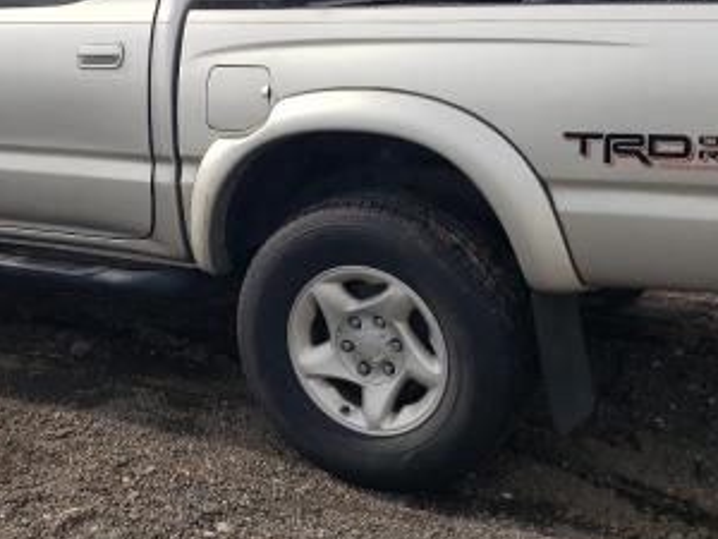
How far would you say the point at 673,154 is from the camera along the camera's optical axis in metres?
3.15

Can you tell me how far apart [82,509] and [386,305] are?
104 cm

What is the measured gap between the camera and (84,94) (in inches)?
154

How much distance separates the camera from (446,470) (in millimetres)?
3555

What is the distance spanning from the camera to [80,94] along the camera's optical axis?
12.9ft

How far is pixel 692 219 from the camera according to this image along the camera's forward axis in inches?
126

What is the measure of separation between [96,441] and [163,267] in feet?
1.97

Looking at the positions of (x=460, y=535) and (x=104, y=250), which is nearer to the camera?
(x=460, y=535)

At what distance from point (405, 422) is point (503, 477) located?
43 centimetres

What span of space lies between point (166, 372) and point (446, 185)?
60.0 inches

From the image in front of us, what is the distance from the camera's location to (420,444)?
11.6 feet

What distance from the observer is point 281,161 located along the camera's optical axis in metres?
3.76

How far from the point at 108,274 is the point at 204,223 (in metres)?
0.47

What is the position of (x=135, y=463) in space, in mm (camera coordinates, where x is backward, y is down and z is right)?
(-3883, 596, -688)

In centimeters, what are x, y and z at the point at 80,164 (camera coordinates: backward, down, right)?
(-400, -34, -89)

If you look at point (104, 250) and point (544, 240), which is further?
point (104, 250)

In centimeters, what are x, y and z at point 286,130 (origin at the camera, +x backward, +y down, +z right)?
(-356, -39, -21)

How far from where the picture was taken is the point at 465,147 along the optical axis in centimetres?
334

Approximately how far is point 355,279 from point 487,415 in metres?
0.53

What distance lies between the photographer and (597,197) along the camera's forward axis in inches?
129
